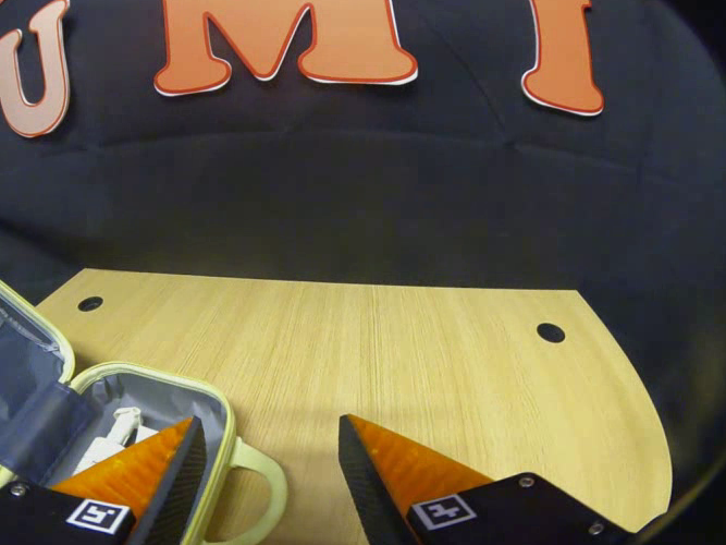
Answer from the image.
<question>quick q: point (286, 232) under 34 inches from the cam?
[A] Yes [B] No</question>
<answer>[A] Yes</answer>
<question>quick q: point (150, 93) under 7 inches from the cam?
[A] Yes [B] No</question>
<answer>[B] No</answer>
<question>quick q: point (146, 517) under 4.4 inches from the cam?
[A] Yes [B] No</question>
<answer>[A] Yes</answer>
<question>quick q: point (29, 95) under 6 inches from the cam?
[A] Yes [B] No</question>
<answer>[B] No</answer>
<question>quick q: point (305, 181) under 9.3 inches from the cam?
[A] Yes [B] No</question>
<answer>[B] No</answer>
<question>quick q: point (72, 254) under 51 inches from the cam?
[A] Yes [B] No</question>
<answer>[A] Yes</answer>
